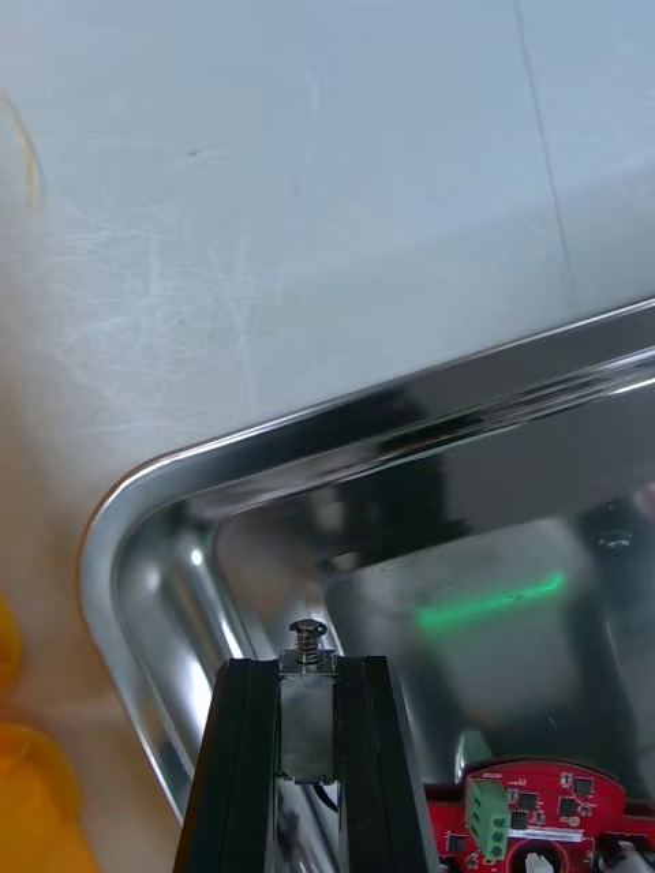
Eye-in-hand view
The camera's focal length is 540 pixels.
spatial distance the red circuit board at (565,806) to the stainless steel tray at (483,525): 10.6 cm
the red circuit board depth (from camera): 18.0 cm
